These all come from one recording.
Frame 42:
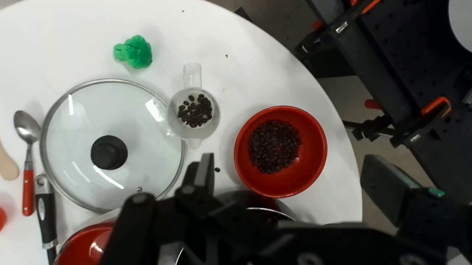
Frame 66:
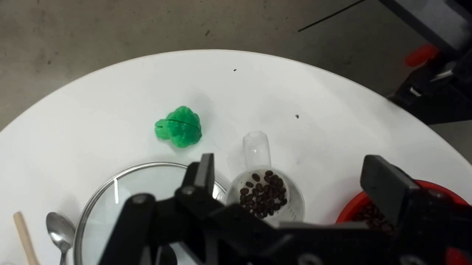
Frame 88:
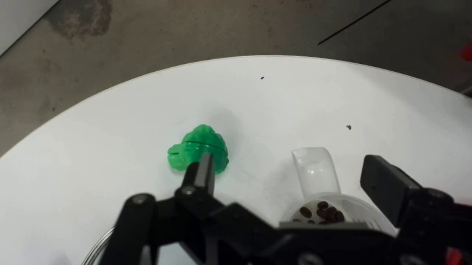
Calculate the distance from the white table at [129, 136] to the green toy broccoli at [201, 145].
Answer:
~12 centimetres.
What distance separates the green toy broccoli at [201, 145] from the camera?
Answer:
~25 centimetres.
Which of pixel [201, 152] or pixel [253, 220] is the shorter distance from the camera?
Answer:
Pixel [253, 220].
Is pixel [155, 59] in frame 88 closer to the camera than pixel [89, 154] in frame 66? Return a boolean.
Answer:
False
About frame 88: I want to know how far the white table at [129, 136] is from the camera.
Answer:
~33 centimetres.
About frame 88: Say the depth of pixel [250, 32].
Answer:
~107 centimetres.
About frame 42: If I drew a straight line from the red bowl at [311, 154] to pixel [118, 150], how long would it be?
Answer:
~35 centimetres.
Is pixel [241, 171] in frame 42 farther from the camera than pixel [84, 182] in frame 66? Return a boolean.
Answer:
True
